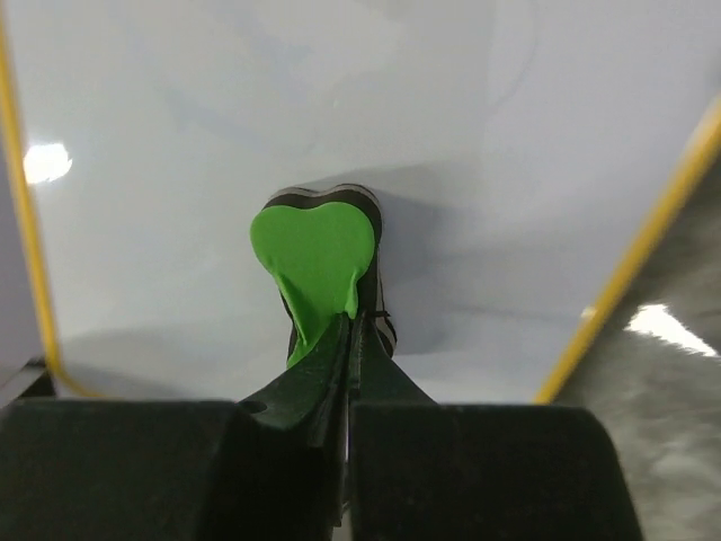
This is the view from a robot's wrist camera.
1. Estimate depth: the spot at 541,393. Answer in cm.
19.0cm.
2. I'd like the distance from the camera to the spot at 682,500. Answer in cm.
16.3cm.
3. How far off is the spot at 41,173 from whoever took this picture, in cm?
16.2cm.
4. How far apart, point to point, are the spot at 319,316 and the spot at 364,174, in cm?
4.8cm.
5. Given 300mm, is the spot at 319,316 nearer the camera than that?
Yes.
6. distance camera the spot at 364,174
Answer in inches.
5.7in.
